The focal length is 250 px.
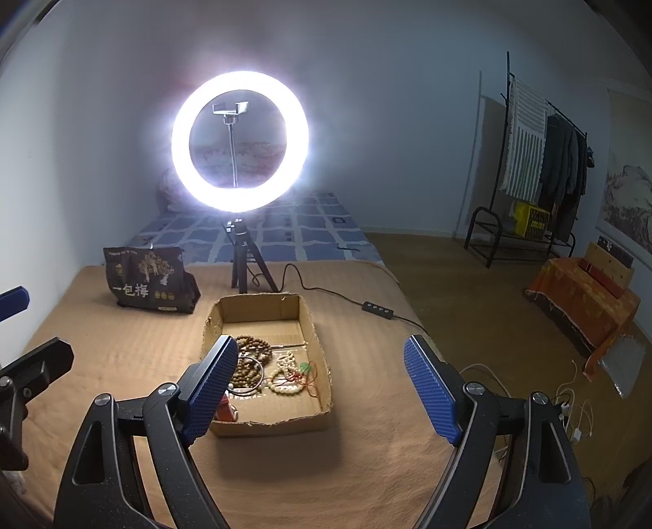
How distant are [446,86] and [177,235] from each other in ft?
6.608

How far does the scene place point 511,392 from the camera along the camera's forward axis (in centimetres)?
65.5

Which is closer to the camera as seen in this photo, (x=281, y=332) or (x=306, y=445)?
(x=306, y=445)

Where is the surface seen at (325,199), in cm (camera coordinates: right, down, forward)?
(3.0, -42.5, 144.7)

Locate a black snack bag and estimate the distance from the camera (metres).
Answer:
(151, 281), 0.451 metres

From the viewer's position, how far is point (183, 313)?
481 millimetres

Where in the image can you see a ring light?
(241, 140)

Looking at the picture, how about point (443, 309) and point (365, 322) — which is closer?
point (365, 322)

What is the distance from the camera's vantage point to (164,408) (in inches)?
2.40

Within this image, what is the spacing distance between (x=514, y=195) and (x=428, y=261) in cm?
88.9

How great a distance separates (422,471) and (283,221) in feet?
3.284

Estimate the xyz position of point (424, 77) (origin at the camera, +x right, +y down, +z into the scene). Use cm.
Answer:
(74.8, -139.6, 129.4)

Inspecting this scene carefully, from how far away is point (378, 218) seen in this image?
6.071ft

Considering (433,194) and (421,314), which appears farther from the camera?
(433,194)

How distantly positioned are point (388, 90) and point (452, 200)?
1.035 metres

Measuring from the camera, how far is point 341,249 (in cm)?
84.3

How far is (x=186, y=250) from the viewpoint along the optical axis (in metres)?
0.752

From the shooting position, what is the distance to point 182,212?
43.70 inches

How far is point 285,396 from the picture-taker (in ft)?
1.097
